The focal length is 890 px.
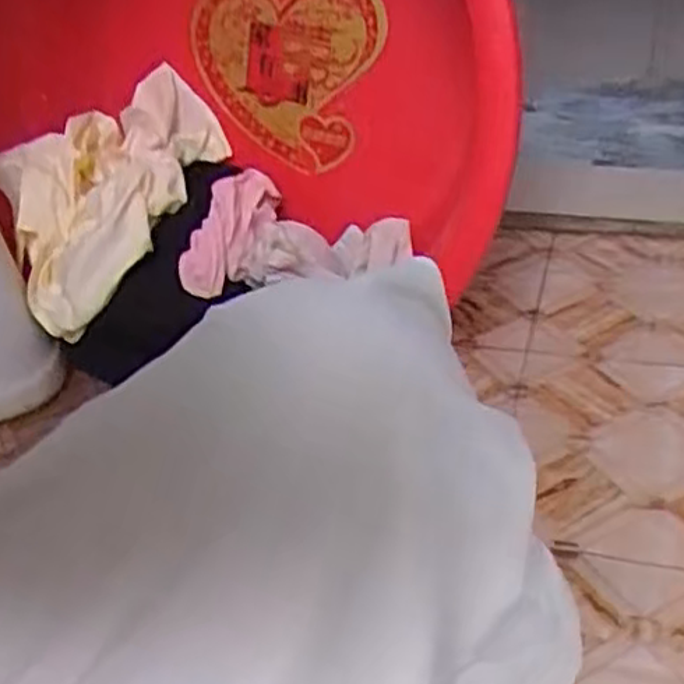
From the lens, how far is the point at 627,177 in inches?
50.04

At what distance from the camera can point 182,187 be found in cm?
96.0

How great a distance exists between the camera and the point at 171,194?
3.151ft

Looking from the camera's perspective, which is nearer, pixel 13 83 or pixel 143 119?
pixel 143 119

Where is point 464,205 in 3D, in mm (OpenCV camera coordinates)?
(148, -164, 1078)

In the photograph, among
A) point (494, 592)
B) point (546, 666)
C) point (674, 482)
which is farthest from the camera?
point (674, 482)

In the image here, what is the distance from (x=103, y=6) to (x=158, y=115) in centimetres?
20.4

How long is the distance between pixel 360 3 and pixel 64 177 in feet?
1.24

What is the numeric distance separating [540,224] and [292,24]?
0.44 meters

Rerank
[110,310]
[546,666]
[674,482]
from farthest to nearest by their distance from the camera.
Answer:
[110,310]
[674,482]
[546,666]

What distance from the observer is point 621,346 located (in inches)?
40.15

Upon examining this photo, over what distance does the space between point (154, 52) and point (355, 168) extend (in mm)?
293

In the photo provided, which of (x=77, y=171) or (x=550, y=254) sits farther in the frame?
(x=550, y=254)

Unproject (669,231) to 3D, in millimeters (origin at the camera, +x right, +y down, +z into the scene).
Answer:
(442, -150, 1202)

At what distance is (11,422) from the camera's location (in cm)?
100.0

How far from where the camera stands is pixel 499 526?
0.31m

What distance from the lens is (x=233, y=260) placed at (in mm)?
928

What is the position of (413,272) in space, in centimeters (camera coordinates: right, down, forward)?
(2.9, -2.7, 35.4)

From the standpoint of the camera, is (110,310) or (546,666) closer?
(546,666)

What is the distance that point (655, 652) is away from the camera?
2.371 feet

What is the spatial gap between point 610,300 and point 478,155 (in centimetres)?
26.4

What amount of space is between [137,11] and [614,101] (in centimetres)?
78.2

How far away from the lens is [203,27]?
1054 millimetres
